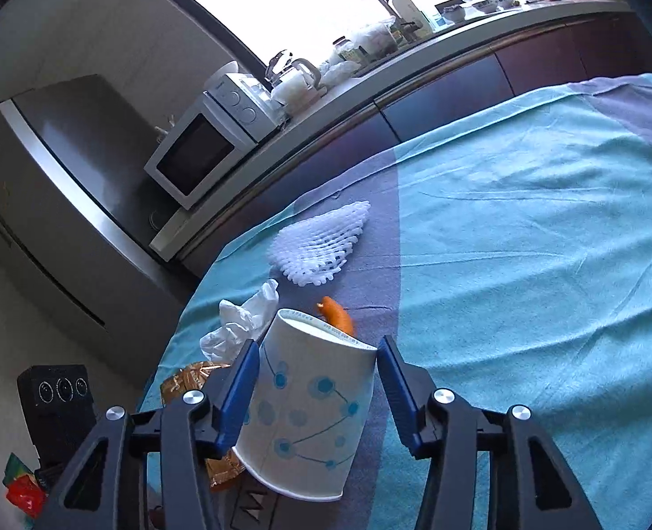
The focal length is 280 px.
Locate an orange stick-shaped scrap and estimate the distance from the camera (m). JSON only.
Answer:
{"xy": [336, 315], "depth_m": 0.186}

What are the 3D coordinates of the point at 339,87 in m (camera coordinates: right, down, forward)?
(0.046, -0.550, 0.729)

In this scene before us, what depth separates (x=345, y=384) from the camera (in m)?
0.10

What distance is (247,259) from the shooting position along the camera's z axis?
412mm

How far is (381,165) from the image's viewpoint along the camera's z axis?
0.33m

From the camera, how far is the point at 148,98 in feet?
3.00

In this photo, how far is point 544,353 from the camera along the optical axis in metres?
0.10

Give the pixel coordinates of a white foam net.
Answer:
(323,244)

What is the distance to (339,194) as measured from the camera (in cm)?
35.5

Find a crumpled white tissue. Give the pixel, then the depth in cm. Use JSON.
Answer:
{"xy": [242, 325], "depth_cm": 24.7}

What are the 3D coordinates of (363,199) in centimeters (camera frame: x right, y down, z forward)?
(4.3, -7.5, 30.8)

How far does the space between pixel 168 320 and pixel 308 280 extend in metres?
0.82

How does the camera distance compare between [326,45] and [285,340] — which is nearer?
[285,340]

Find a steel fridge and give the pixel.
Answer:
[58,167]

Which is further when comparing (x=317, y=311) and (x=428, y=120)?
(x=428, y=120)

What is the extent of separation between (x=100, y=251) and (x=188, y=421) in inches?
35.23

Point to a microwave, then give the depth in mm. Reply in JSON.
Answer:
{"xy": [198, 154], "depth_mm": 788}

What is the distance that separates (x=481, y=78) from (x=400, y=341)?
25.77 inches

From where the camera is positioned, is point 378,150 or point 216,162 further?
point 216,162

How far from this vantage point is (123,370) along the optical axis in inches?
45.13

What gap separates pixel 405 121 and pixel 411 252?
480 mm

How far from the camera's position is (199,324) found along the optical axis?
0.38 m
